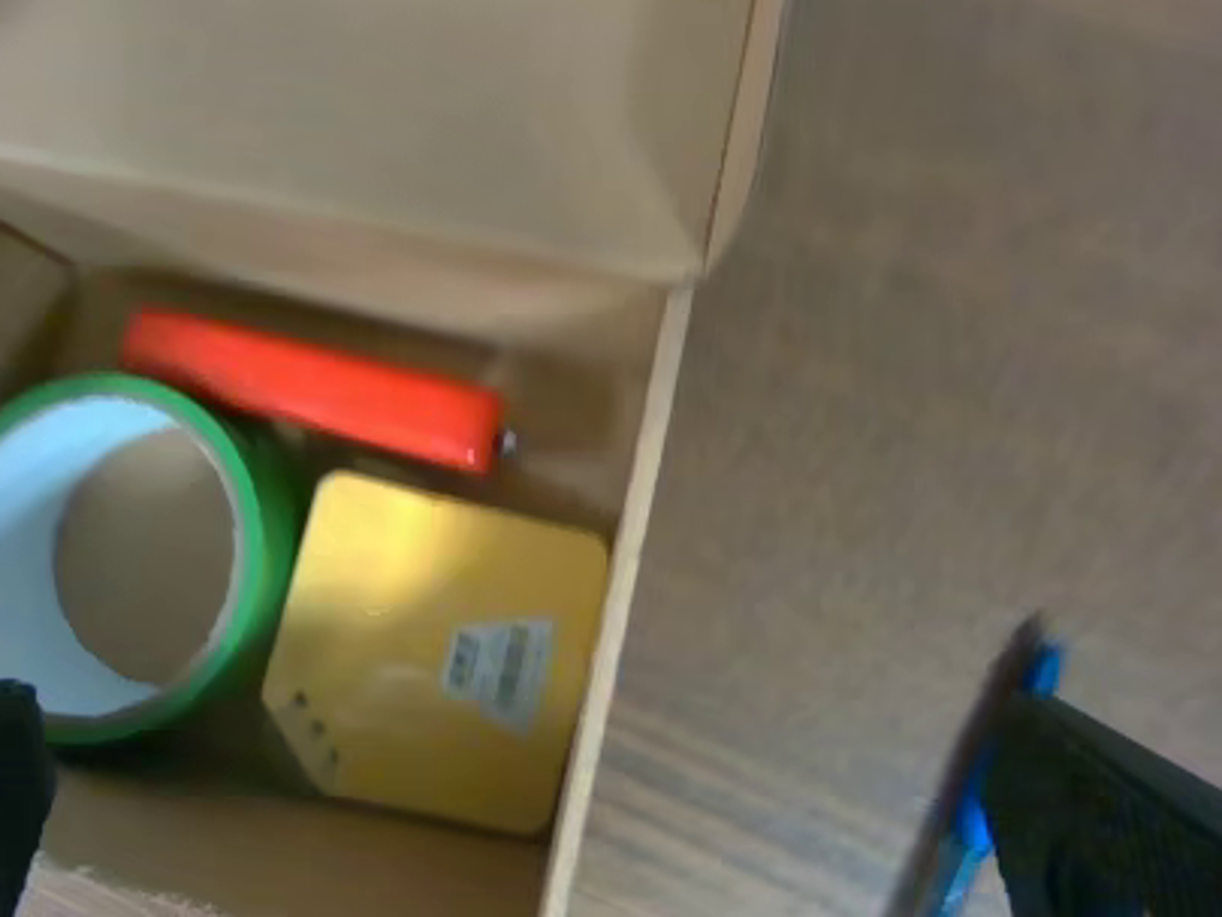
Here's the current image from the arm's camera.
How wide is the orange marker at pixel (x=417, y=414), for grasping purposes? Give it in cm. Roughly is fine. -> About 2 cm.
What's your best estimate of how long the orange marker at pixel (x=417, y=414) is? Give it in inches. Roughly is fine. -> I'd put the orange marker at pixel (x=417, y=414) at 4 in.
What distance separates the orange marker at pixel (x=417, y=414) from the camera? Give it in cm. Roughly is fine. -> Depth: 26 cm.
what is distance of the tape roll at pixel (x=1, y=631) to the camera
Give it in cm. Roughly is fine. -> Roughly 26 cm from the viewpoint.
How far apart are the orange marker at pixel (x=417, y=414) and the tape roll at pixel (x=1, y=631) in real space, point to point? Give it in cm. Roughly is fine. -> My estimate is 12 cm.
